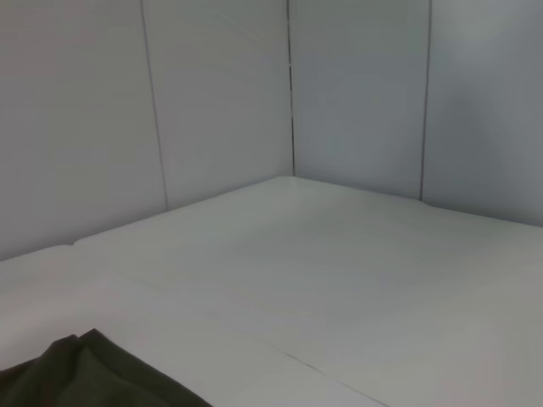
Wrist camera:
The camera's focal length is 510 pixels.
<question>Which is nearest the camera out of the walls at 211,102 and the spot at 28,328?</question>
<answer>the spot at 28,328</answer>
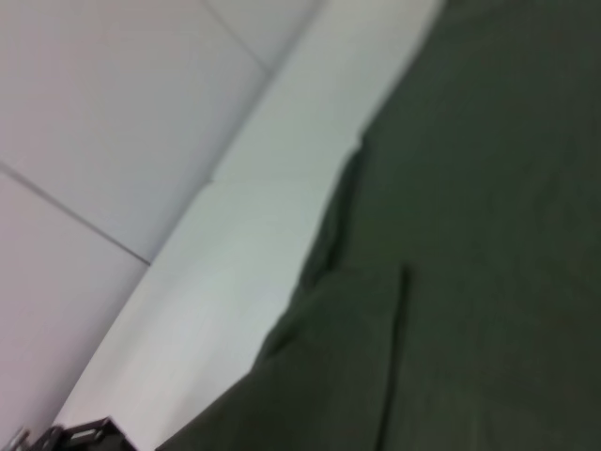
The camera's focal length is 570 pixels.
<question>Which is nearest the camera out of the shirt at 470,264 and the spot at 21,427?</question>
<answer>the shirt at 470,264</answer>
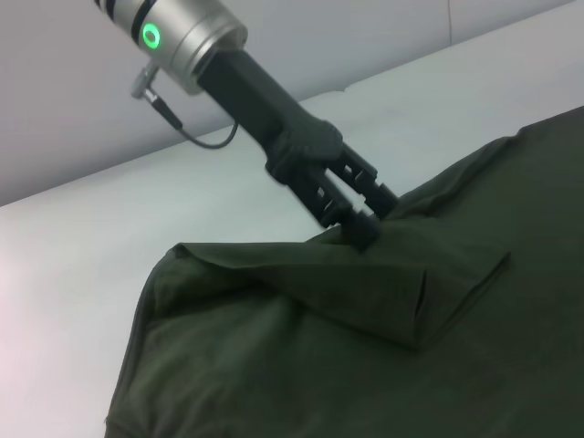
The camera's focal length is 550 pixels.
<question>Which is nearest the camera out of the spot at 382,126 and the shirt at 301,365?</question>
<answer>the shirt at 301,365</answer>
